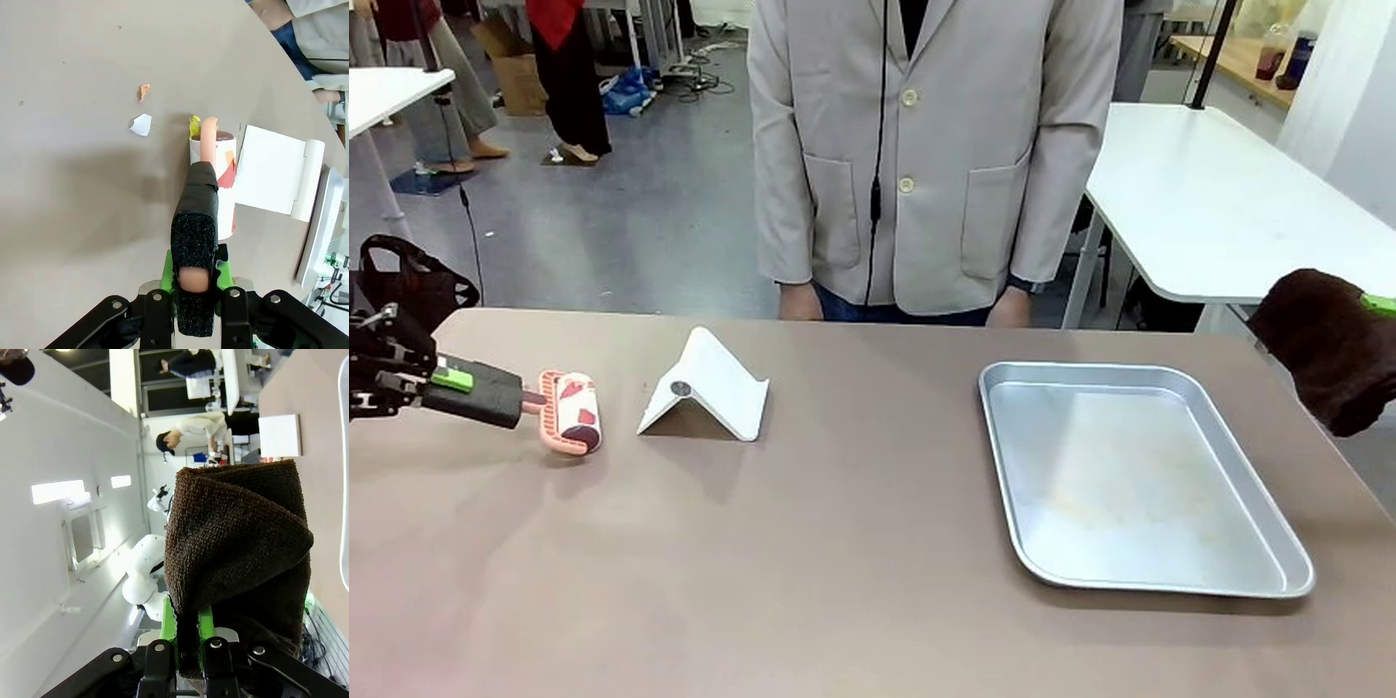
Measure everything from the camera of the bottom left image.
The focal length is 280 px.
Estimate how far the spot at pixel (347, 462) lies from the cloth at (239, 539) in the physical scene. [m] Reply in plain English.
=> Between the cloth at (239, 539) and the spot at pixel (347, 462), the distance is 0.356 m.
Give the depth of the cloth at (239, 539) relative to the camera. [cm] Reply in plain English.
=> In this image, the depth of the cloth at (239, 539) is roughly 13.0 cm.
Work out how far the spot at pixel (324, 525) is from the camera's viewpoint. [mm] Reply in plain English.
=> The camera is separated from the spot at pixel (324, 525) by 546 mm.
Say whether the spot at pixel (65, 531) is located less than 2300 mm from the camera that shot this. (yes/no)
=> no
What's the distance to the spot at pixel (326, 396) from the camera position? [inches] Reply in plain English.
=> Looking through the camera, the spot at pixel (326, 396) is about 18.0 in away.
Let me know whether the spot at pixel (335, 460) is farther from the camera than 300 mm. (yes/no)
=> yes
